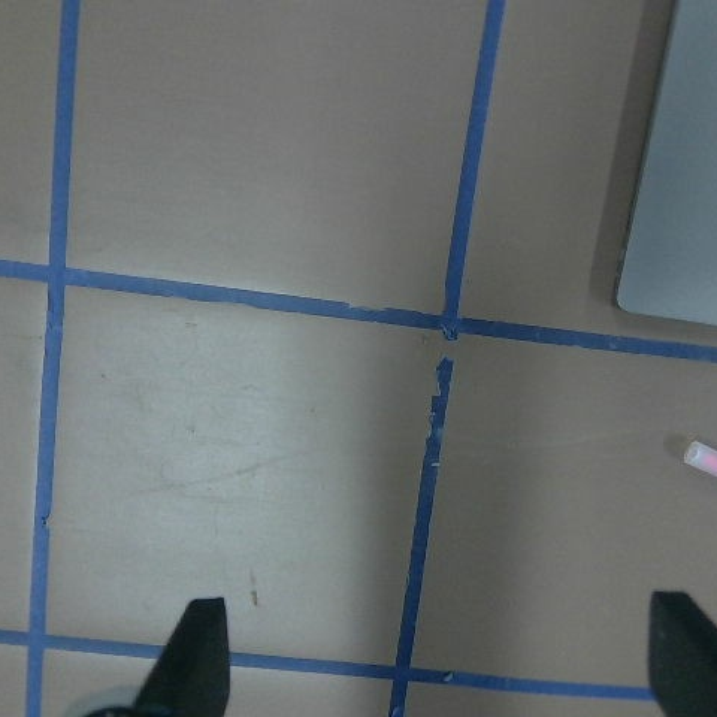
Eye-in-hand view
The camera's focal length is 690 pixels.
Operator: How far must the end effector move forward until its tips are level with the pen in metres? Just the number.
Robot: 0.281
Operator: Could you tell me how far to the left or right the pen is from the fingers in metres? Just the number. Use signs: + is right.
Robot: 0.194
